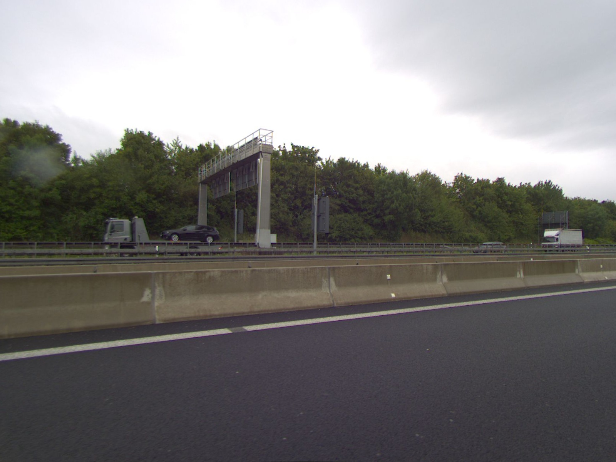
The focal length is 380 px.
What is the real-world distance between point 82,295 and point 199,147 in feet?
149

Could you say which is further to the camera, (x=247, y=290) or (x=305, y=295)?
(x=305, y=295)

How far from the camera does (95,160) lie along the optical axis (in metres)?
37.5

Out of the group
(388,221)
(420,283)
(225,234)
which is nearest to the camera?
(420,283)

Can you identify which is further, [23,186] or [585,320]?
[23,186]

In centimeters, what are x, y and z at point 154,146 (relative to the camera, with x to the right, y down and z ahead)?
(-1755, -926, 4353)

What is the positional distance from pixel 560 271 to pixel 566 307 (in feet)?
19.5

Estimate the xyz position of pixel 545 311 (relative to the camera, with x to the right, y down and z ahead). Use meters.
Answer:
(4.72, 1.54, 7.50)

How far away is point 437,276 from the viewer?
9.80 meters

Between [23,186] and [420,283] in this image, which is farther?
[23,186]

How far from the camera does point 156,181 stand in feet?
133

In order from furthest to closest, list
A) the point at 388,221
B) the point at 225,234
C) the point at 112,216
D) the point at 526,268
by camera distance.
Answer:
1. the point at 388,221
2. the point at 112,216
3. the point at 225,234
4. the point at 526,268

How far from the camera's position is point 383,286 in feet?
29.0

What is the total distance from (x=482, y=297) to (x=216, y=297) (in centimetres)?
628

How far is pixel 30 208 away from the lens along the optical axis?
114ft

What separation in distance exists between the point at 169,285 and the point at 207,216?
37532mm

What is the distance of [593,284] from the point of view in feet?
39.4

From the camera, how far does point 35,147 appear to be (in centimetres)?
3544

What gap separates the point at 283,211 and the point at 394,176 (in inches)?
702

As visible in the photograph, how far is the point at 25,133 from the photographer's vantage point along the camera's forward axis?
116 feet

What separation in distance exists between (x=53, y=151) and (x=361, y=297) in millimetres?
38353

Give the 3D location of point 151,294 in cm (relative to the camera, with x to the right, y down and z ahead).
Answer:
(-259, 101, 626)

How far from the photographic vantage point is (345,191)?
54.6m
